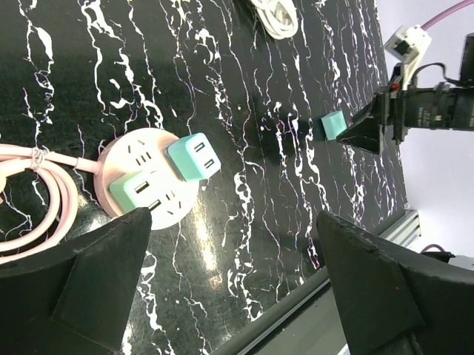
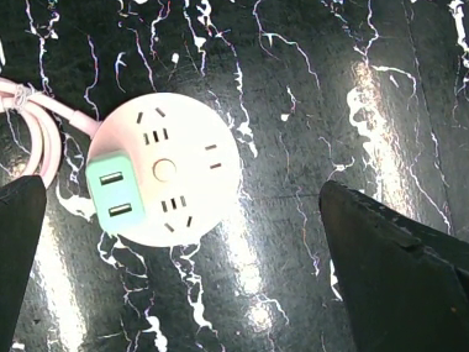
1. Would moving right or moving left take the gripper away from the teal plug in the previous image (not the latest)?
left
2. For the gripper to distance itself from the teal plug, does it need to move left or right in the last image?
right
